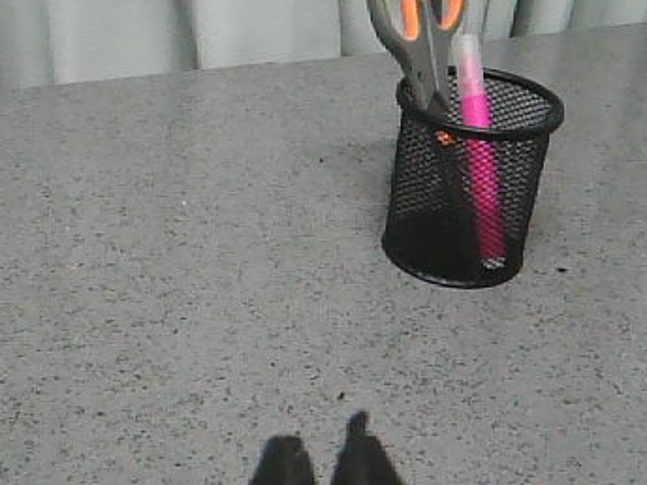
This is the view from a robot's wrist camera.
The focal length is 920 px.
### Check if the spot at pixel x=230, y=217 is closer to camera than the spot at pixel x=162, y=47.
yes

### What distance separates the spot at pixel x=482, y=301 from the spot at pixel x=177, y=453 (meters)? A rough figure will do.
0.19 m

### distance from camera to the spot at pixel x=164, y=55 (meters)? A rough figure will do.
0.72 m

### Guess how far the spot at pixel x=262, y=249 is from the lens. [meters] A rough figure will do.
0.53 m

